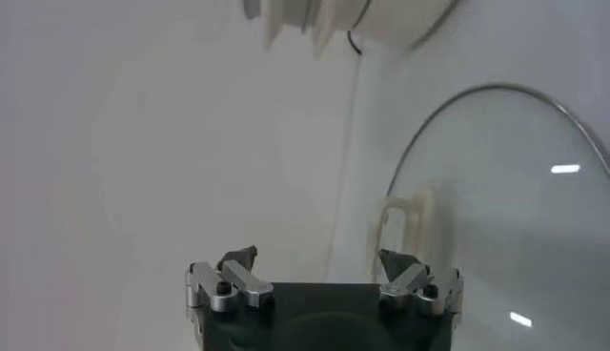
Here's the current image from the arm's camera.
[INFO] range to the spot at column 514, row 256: 8 in
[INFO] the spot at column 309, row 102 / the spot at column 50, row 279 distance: 24 in
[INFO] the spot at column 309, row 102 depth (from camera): 26 in
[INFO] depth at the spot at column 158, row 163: 24 in
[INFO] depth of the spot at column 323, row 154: 26 in
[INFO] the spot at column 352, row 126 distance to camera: 25 in
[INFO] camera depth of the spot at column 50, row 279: 23 in
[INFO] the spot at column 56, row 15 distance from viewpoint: 24 in
